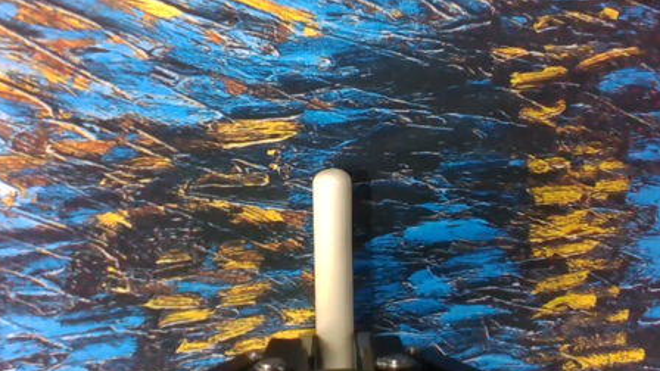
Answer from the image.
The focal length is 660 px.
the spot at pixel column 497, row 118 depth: 27.1 cm
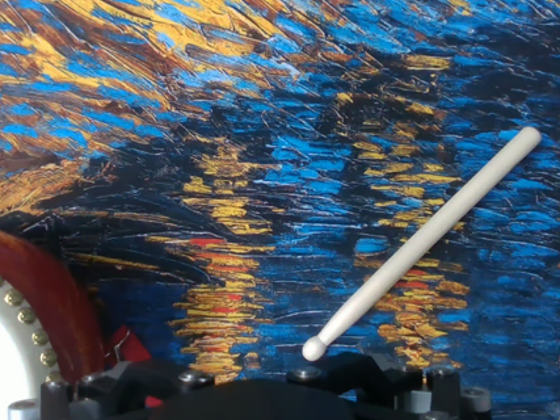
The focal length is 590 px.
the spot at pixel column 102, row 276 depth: 41.9 cm
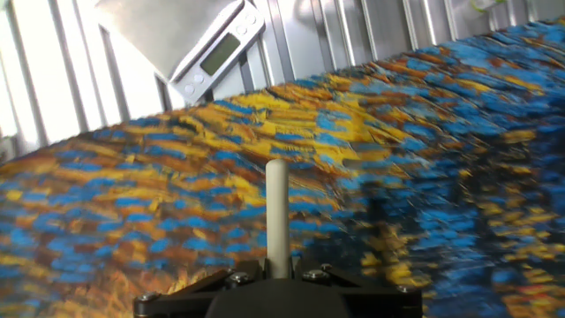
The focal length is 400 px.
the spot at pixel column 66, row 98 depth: 36.3 cm
